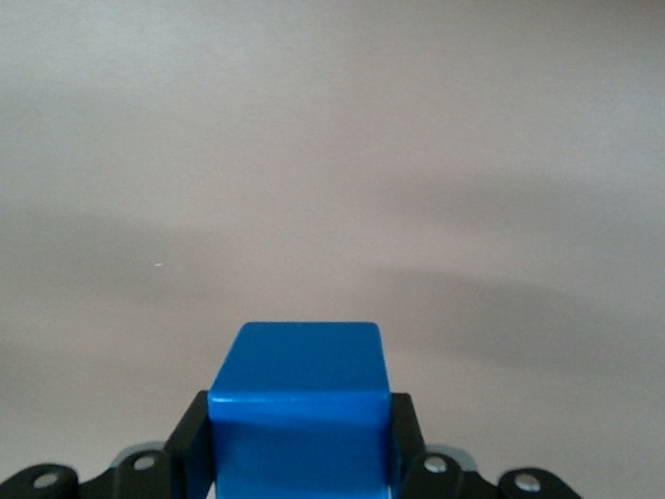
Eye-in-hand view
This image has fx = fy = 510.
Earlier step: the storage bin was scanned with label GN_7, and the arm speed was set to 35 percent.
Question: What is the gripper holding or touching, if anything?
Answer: A blue block

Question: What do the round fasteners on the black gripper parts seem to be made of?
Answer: They seem to be made of metal.

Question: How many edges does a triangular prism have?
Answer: A triangular prism has nine edges.

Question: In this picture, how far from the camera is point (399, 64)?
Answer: Point (399, 64) lies at roughly 12.7 inches from the camera.

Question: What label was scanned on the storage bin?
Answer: The storage bin's label was GN_7.

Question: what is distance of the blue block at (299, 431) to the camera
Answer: The blue block at (299, 431) appears at a camera distance of 5.3 inches.

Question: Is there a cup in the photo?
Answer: No, there is no cup in the photo.

